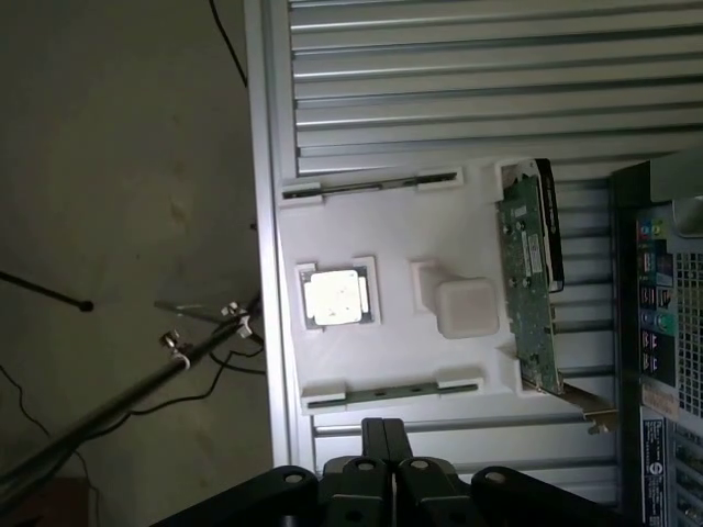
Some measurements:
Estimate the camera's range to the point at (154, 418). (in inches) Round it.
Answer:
50 inches
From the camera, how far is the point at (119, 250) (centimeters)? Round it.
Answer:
126 centimeters
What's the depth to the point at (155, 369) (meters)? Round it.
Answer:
1.27 meters
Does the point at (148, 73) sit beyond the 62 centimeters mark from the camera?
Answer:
yep
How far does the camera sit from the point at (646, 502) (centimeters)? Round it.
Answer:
35 centimeters
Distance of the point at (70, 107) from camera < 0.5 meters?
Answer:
nope
